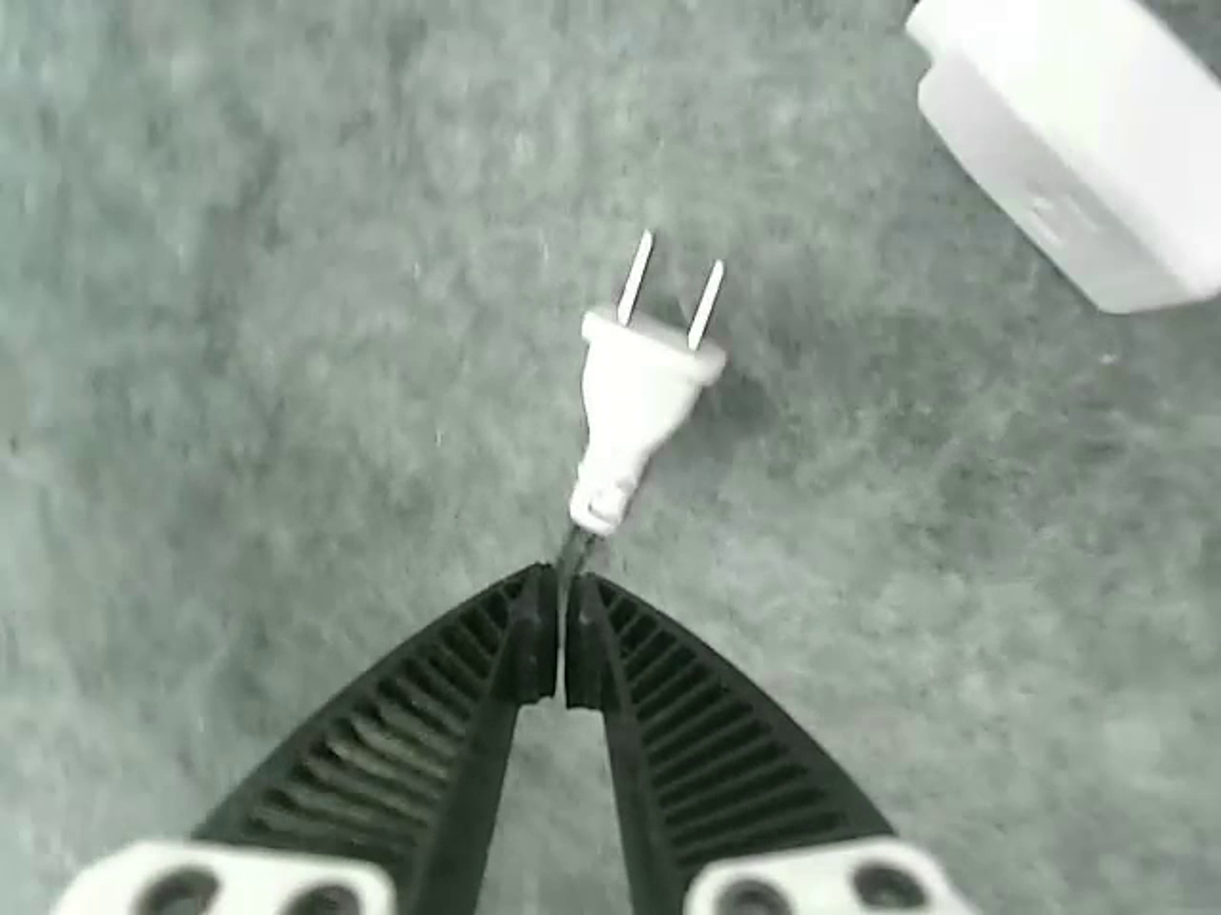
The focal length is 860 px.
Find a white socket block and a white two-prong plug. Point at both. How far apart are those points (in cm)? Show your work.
White socket block: pixel (1088, 134), depth ≈ 11.4 cm
White two-prong plug: pixel (649, 391), depth ≈ 14.6 cm
Difference in the image plane ≈ 6.5 cm
Depth difference = 14.6 − 11.4 = 3.2 cm
Total distance = √(difference in the image plane² + depth difference²) = √(6.5² + 3.2²) = 7.2 cm
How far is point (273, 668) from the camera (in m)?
0.18
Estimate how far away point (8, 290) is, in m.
0.17
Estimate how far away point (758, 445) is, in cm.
15.5
